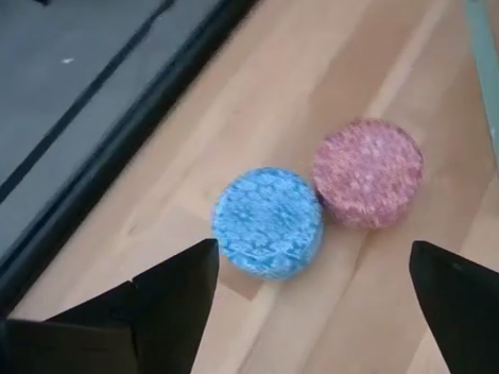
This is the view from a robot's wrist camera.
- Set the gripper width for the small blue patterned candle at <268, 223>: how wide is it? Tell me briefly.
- That'd be about 6.3 cm.
